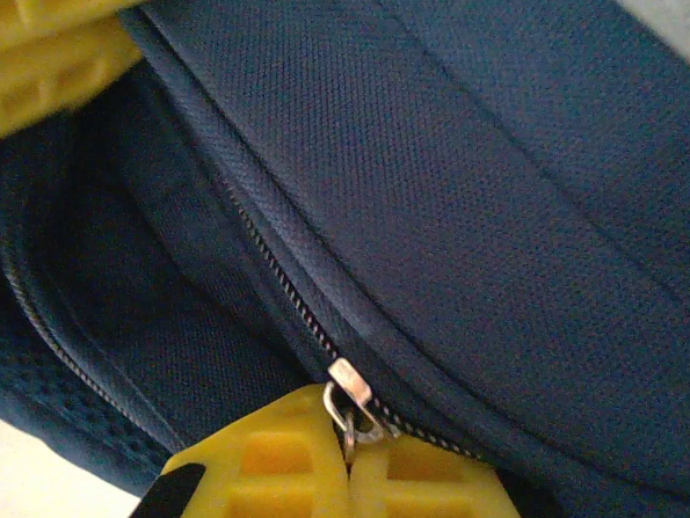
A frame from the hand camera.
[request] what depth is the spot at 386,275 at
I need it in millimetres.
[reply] about 70 mm
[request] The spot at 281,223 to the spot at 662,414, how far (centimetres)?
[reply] about 6.2 cm
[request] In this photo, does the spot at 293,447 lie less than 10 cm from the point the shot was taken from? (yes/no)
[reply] yes
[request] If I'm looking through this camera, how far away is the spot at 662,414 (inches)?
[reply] about 2.5 in
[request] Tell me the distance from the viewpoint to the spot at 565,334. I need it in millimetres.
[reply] about 68 mm
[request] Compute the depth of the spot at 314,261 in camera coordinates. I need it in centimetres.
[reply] about 7.0 cm
